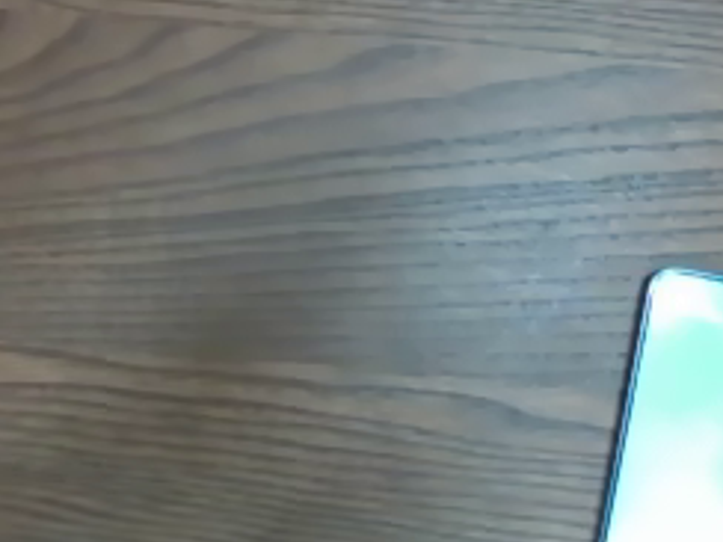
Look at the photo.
Looking at this photo, what's the depth of the surface at (253,176), in centimetres? Answer in a sentence.

The scene depth at the surface at (253,176) is 35.3 cm.

What's the distance to the surface at (392,238) from the camera position, in centimetres? Answer in a sentence.

The surface at (392,238) sits 35.1 cm from the camera.

Check whether the distance from the camera to the surface at (552,28) exceeds 70 cm.

No

What depth does the camera see the surface at (214,374) at, in centimetres? Answer in a sentence.

As far as I can tell, the surface at (214,374) is 34.9 cm from the camera.

For this image, determine the depth of the surface at (484,81). Answer in centimetres. Answer in a sentence.

The distance from the camera to the surface at (484,81) comes out to 35.4 cm.

